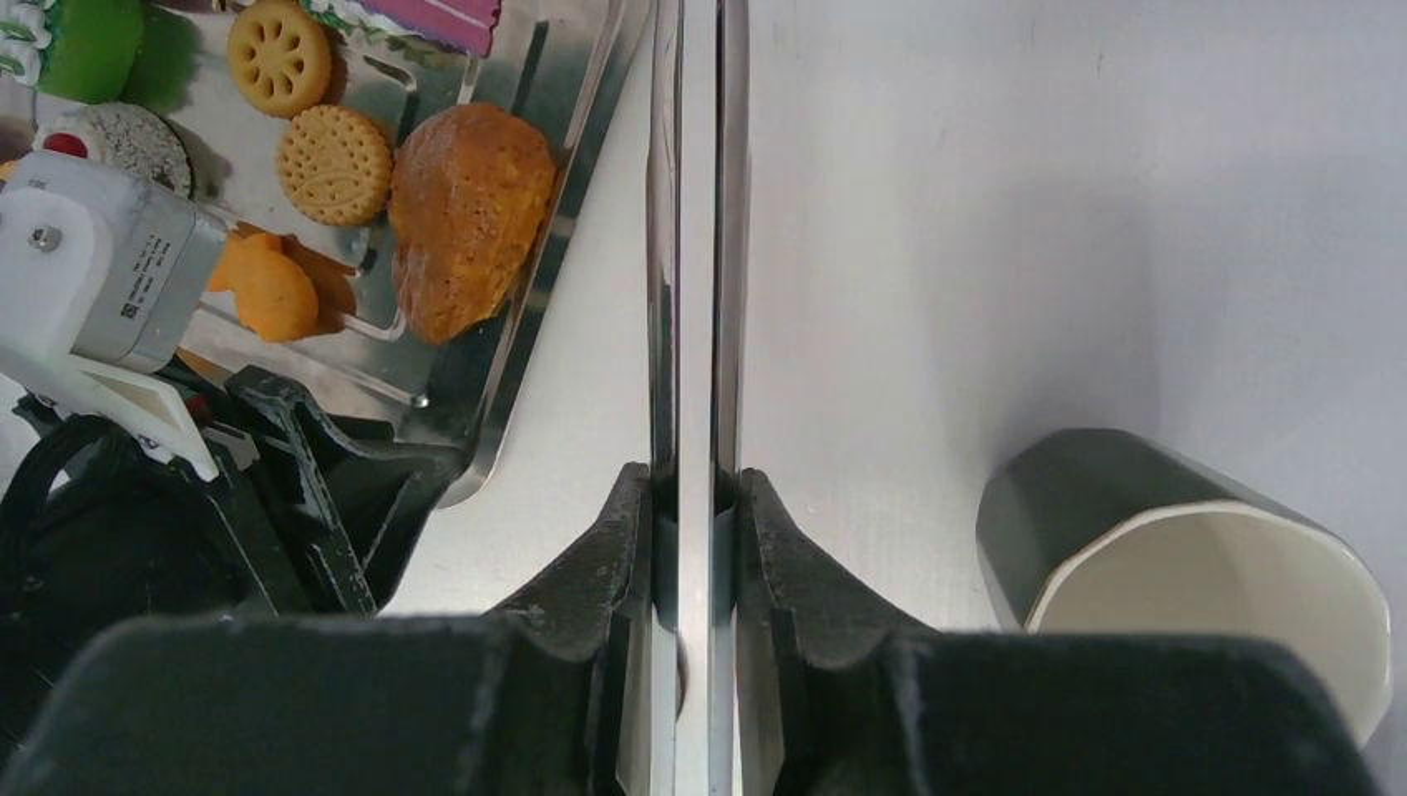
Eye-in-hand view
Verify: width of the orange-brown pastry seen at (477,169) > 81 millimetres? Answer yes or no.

No

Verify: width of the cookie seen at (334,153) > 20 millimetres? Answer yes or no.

Yes

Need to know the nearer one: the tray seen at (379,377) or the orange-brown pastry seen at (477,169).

orange-brown pastry

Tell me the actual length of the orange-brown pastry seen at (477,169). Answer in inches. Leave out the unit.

3.8

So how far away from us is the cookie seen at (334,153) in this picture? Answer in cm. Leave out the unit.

29.1

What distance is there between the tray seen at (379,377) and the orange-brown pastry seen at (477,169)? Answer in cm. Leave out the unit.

11.1

